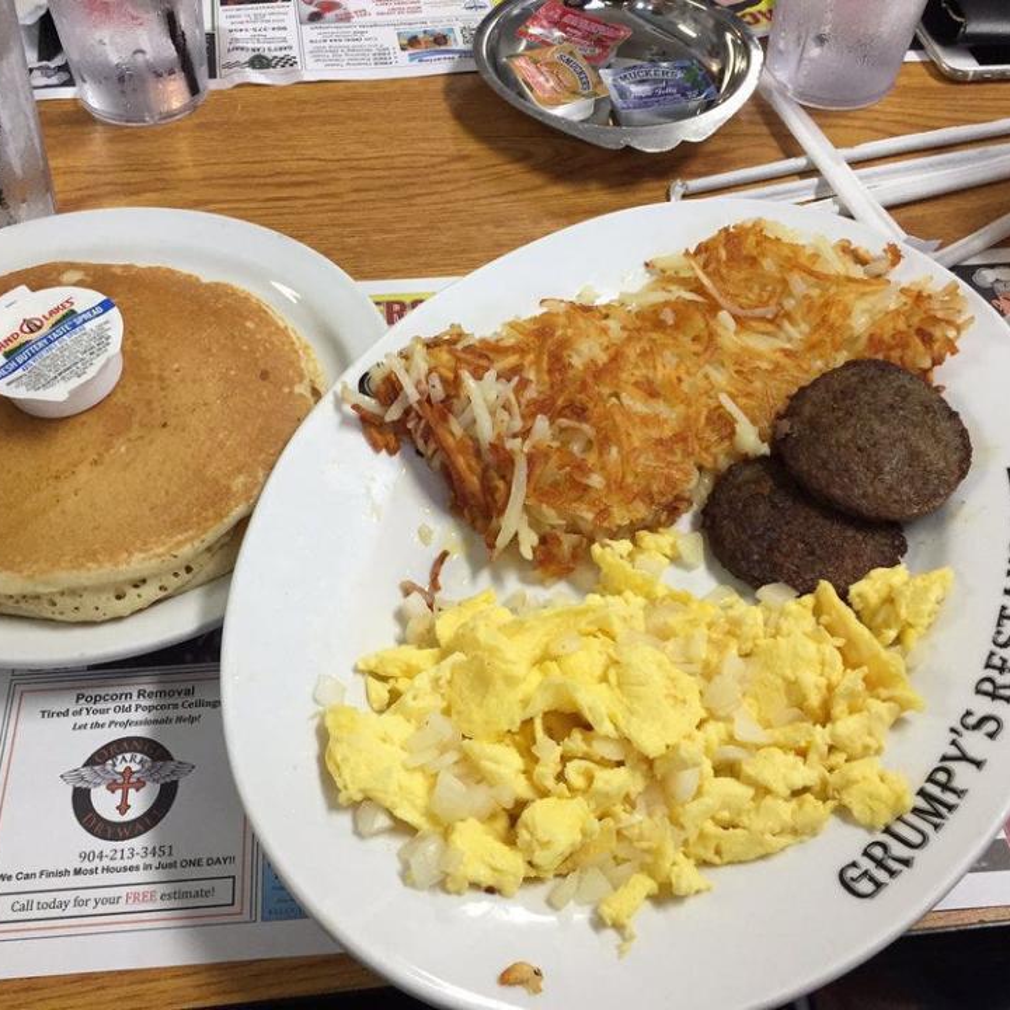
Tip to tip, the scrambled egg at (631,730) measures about 5.9 inches.
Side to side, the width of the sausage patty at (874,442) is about 2.3 inches.
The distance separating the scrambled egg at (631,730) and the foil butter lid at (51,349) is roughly 8.0 inches.
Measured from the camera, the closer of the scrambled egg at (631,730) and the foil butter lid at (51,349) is the scrambled egg.
